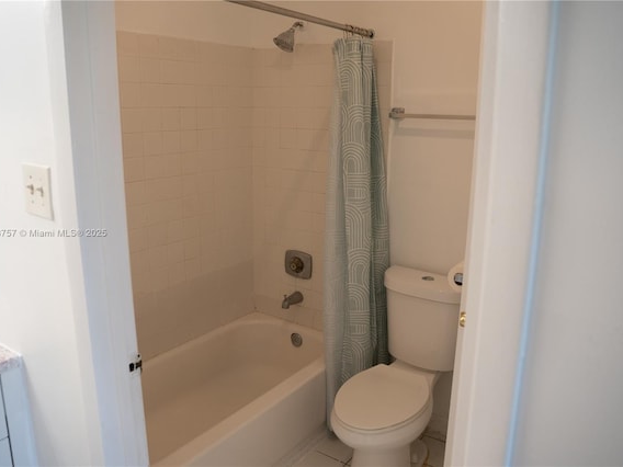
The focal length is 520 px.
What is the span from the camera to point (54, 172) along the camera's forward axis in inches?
44.3

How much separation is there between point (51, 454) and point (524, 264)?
1394 millimetres

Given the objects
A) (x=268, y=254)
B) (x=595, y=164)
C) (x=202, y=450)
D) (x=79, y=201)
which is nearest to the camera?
(x=595, y=164)

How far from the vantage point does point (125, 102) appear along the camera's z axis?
2.13 metres

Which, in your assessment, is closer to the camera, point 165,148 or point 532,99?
point 532,99

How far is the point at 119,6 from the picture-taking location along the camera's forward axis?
2059 mm

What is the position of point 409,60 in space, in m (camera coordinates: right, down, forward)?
(0.41, -0.71, 2.13)

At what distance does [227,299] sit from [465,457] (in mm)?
2132

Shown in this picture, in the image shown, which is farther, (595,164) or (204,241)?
(204,241)

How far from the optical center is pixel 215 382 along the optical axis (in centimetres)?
266

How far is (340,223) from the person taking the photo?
2.23 meters

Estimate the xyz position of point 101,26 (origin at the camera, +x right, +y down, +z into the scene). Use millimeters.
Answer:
(-429, -422, 1059)

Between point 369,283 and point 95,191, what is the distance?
1.40 m

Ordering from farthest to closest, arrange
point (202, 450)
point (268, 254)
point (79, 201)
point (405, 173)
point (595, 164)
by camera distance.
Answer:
point (268, 254), point (405, 173), point (202, 450), point (79, 201), point (595, 164)

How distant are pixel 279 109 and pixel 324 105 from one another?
265mm

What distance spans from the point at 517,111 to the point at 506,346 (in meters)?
0.29

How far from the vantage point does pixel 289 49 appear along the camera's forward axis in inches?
92.9

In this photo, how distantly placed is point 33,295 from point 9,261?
124 mm

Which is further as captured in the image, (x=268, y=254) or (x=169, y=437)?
(x=268, y=254)

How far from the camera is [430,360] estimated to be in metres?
2.12

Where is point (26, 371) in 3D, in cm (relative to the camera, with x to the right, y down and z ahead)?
(-77, 37, 140)

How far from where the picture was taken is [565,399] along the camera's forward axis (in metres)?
0.63

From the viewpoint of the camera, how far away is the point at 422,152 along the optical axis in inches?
85.9
